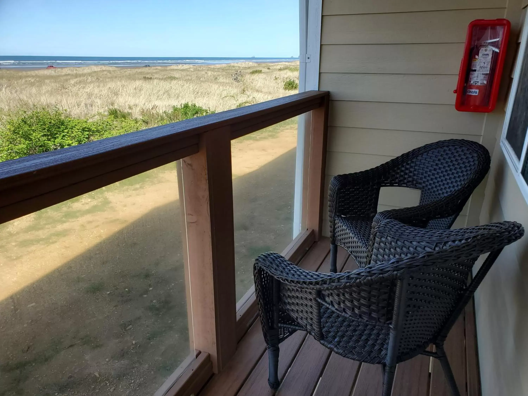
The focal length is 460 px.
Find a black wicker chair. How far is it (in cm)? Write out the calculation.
Pixel: (409, 171)
Edge pixels: (330, 229), (488, 153)
Size in the image = √((488 − 330)² + (229 − 153)²) = 175 px
Physical size ≈ 86.2 cm
Distance = focal length × physical size / size in the image = 460 × 86.2 / 175 = 226.6 cm
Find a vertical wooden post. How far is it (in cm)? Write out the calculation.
Pixel: (211, 245)
Edge pixels: (209, 131), (215, 372)
Size in the image = √((215 − 209)² + (372 − 131)²) = 241 px
Physical size ≈ 92.1 cm
Distance = focal length × physical size / size in the image = 460 × 92.1 / 241 = 175.8 cm
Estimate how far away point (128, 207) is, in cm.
147.8
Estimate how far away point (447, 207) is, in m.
1.937
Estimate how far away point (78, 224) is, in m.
1.339
